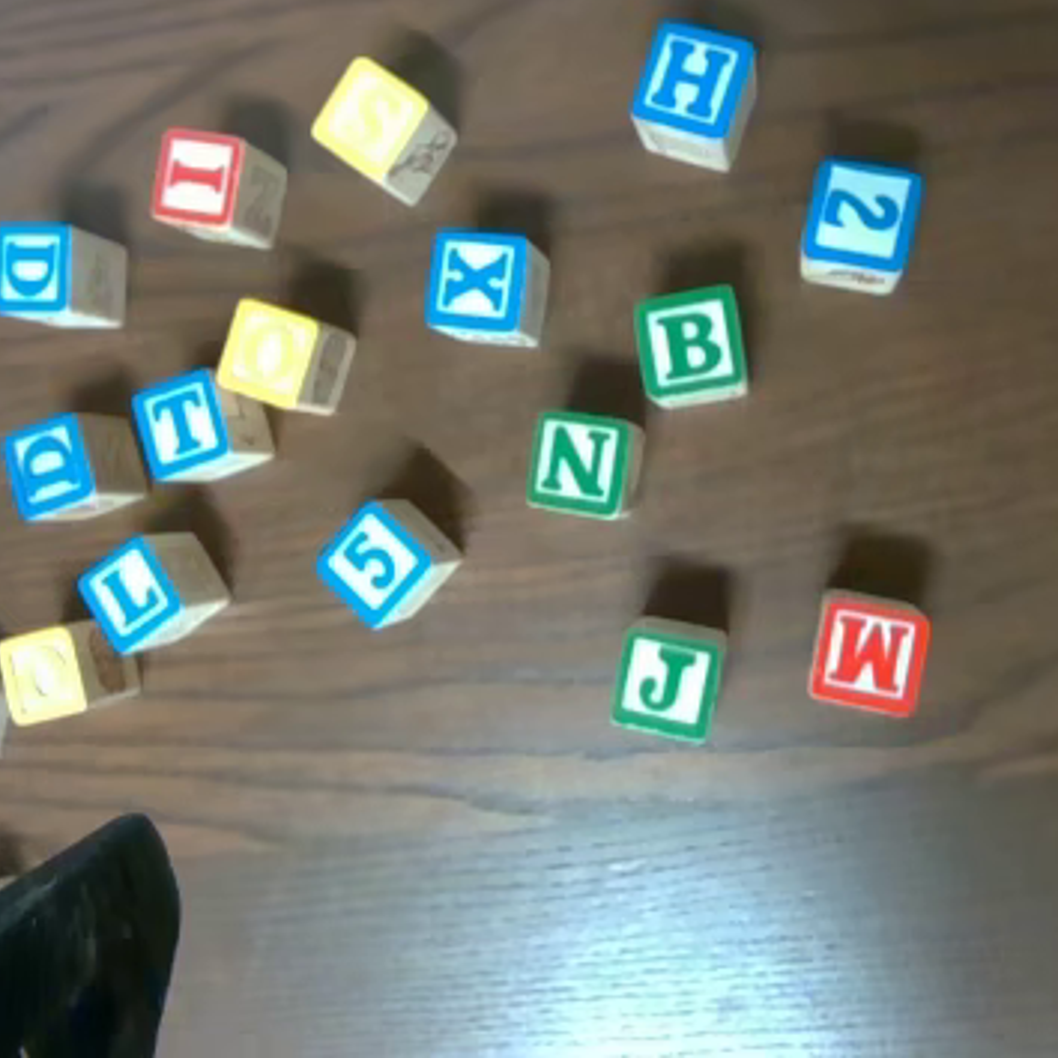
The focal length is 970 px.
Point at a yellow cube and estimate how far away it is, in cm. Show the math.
Pixel: (67, 670)
Edges: (59, 625), (78, 713)
Size in pixels = √((78 - 59)² + (713 - 625)²) = 90 px
Physical size ≈ 3.1 cm
Distance = focal length · physical size / size in pixels = 970 · 3.1 / 90 = 33.4 cm
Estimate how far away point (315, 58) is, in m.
0.340
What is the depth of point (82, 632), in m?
0.334
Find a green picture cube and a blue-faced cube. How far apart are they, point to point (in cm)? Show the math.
Green picture cube: at (685, 324), depth ≈ 28.9 cm
Blue-faced cube: at (865, 207), depth ≈ 28.0 cm
Offset in the image plane ≈ 6.0 cm
Depth offset = 28.9 - 28.0 = 0.9 cm
Total distance = √(offset in the image plane² + depth offset²) = √(6.0² + 0.9²) = 6.1 cm
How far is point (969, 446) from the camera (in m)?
0.305
